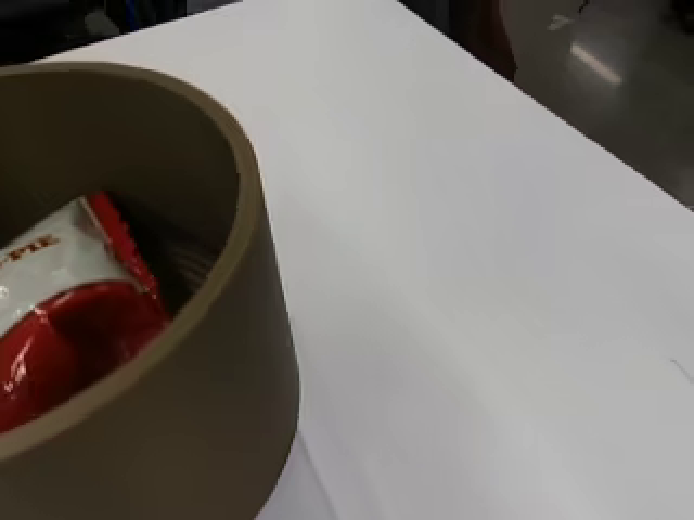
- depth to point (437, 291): 38 centimeters
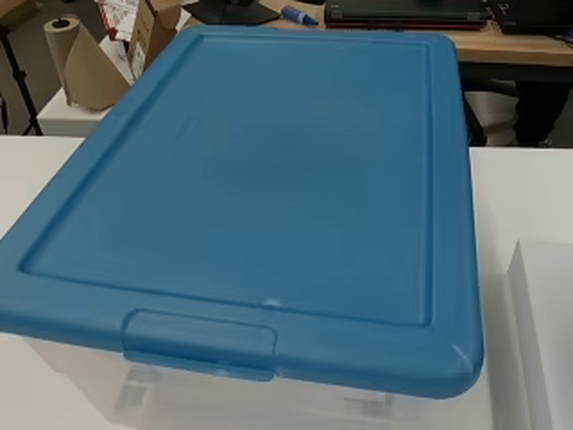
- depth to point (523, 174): 72 centimeters
